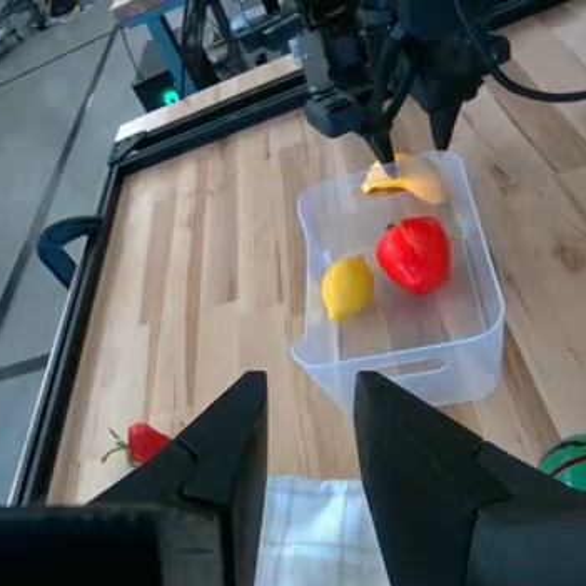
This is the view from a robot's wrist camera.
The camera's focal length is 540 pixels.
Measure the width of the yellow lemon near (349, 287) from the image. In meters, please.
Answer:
0.047 m.
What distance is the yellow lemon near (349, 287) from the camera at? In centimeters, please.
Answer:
46.7 cm.
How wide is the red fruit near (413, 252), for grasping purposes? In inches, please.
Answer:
2.4 in.
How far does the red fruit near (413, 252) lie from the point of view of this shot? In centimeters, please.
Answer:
44.1 cm.
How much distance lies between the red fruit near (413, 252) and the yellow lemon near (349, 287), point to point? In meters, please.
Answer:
0.061 m.
